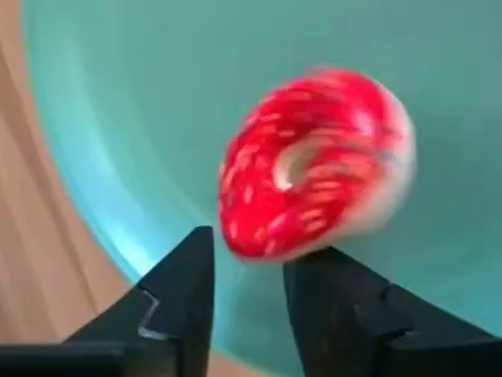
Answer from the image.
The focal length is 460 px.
The gripper's vertical error to the tiny red donut at (316, 174), expressed in its own frame, is 0.025 m up.
Along the camera's viewing axis, the tiny red donut at (316, 174) is 0.087 m out.
